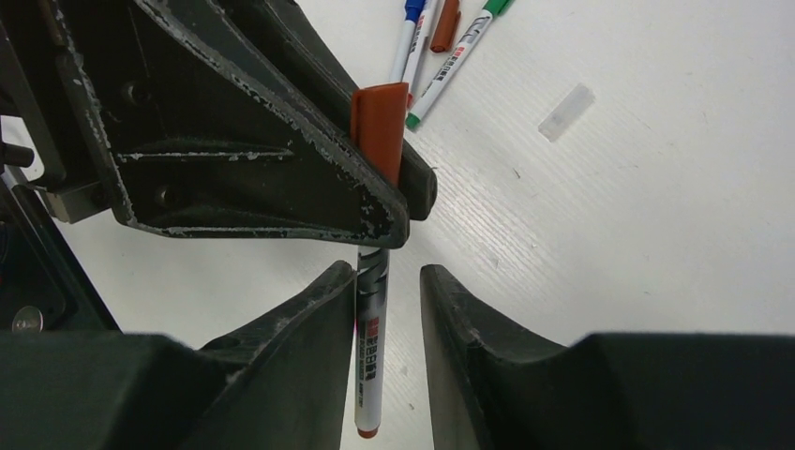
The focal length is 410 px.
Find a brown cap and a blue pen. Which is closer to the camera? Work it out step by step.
Brown cap: pixel (379, 100), depth ~ 9.8 cm
Blue pen: pixel (412, 19), depth ~ 29.8 cm
Compare the depths: 9.8 < 29.8
Closer: brown cap
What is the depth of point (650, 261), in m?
0.248
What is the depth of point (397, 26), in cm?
30.7
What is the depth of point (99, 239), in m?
0.335
